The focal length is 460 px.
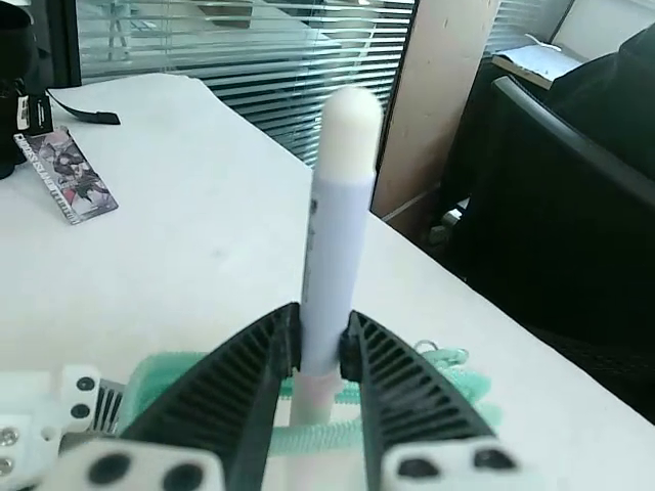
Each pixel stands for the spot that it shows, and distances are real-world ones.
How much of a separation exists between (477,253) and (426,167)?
0.665 m

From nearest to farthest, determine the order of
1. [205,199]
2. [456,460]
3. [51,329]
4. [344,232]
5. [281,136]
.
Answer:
[456,460] → [344,232] → [51,329] → [205,199] → [281,136]

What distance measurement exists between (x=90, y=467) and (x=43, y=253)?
0.379 metres

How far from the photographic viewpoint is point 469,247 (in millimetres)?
770

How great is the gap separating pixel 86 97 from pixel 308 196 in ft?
1.010

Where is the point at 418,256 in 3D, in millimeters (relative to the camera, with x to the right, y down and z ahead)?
(90, 12, 505)

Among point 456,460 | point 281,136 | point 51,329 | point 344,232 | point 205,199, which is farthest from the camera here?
point 281,136

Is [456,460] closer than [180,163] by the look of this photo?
Yes

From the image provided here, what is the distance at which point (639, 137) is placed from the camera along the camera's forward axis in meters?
0.546

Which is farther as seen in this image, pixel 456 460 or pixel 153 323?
pixel 153 323

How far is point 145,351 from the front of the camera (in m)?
0.348

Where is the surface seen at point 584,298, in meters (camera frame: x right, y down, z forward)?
(0.336, 0.071, 0.625)

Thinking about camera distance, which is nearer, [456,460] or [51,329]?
[456,460]

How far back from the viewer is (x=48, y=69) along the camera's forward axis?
59.0cm

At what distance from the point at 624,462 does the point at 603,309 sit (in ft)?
0.878

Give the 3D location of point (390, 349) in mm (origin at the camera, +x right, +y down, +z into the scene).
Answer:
(14, 26, 117)

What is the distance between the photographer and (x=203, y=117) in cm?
61.5

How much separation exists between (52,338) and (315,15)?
797mm

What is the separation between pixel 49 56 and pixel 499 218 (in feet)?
2.114

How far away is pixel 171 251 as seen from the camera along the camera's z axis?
0.427 m

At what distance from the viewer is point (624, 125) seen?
561 millimetres

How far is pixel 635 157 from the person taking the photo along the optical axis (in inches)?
21.45

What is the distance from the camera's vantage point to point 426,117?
3.959ft
